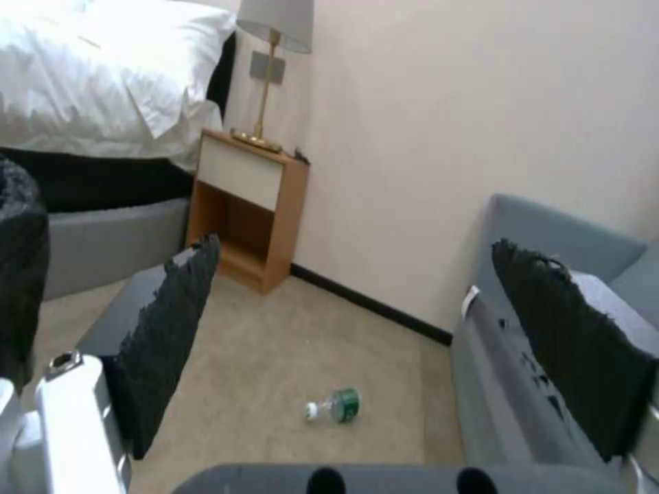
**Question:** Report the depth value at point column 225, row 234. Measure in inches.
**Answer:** 67.4 inches, roughly.

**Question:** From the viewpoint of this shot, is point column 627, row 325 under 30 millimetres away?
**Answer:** no

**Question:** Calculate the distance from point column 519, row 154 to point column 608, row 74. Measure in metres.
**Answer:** The distance is about 0.375 metres.

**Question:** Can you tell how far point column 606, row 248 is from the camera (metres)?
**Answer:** Somewhere near 1.226 metres.

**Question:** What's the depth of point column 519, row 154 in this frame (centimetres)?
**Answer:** Its depth is about 142.1 centimetres.

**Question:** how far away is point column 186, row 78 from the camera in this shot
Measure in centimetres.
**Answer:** Approximately 141.9 centimetres.

